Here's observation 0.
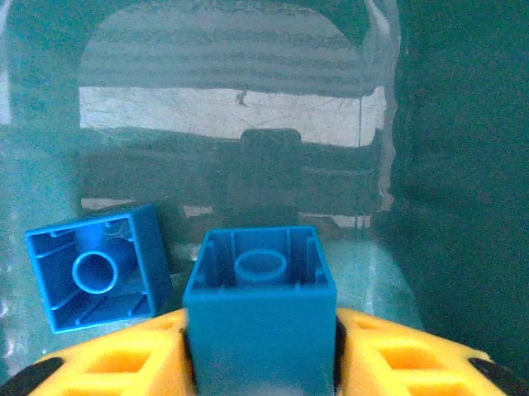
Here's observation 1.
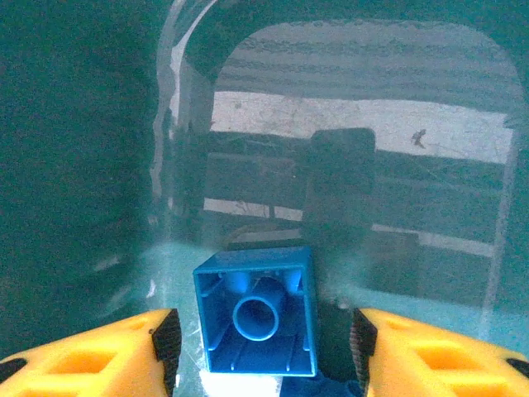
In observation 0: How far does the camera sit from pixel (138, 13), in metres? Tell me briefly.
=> Maybe 0.11m.
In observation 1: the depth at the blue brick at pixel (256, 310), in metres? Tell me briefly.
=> The blue brick at pixel (256, 310) sits about 0.10m away.
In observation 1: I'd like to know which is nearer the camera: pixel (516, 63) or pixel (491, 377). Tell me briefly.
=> Pretty sure it's pixel (491, 377).
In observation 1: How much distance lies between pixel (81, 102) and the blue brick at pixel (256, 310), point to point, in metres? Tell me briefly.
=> Somewhere around 0.08m.
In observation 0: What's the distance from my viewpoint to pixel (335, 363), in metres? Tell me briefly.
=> It's roughly 0.08m from the lens.
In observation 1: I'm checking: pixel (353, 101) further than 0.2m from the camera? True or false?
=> false
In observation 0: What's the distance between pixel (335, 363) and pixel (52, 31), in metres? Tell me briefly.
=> Looks like 0.13m.
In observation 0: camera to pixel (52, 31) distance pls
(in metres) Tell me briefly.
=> It's about 0.11m away.
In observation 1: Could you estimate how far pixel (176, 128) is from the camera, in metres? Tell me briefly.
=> It's 0.11m away.
